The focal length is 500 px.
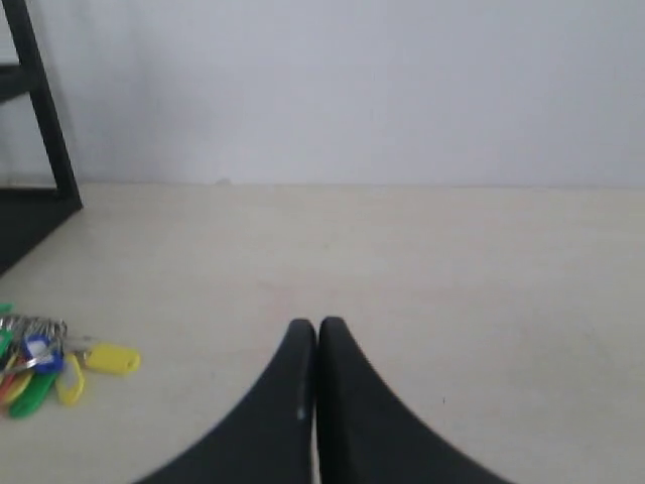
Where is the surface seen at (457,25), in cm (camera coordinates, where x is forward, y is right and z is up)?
(58.4, 15.8, 22.7)

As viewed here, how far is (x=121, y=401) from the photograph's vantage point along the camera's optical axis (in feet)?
1.224

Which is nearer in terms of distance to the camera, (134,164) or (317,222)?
(317,222)

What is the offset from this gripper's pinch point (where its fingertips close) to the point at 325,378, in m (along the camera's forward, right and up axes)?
(-0.027, 0.001, 0.002)

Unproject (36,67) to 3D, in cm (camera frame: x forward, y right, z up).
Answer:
(57.0, -32.3, 17.4)

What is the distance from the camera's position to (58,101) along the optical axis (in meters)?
0.686

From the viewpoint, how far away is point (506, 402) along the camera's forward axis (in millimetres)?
355

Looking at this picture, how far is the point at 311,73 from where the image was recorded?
62.9 cm

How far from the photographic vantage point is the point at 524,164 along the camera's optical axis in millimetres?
657

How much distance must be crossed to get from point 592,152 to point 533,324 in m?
0.322

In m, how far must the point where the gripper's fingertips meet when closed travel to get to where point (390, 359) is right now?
0.294

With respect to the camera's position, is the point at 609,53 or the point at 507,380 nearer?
the point at 507,380

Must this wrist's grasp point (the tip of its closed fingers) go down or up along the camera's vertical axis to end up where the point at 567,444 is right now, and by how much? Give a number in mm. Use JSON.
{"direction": "down", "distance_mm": 113}

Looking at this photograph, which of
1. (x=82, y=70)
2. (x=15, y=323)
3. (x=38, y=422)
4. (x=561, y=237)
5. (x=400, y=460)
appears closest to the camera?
(x=400, y=460)

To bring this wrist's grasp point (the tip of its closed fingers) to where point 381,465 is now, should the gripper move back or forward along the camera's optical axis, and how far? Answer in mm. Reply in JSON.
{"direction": "back", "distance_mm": 58}

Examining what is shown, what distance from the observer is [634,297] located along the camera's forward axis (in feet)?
1.471

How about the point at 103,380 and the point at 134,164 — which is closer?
the point at 103,380

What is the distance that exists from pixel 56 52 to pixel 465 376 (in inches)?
24.70

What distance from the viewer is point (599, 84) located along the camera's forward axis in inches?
23.57

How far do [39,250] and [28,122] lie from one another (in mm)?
237

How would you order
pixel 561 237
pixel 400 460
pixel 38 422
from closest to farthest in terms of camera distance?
1. pixel 400 460
2. pixel 38 422
3. pixel 561 237

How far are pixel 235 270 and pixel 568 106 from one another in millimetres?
449

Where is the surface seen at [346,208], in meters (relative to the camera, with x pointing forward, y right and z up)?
(0.631, 0.032, 0.015)

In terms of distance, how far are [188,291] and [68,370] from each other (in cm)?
12.5

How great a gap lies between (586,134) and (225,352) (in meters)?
0.513

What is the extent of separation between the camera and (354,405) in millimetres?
79

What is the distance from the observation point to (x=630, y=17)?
56.0 cm
